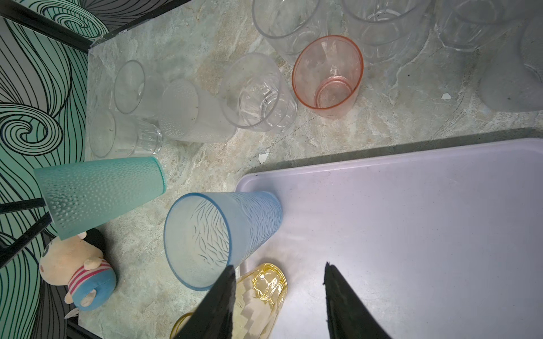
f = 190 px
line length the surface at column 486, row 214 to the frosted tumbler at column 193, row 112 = 35.0cm
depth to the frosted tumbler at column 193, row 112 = 24.2cm
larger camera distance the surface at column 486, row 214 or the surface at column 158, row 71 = The surface at column 158, row 71
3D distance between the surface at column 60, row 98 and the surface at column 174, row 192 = 47.0cm
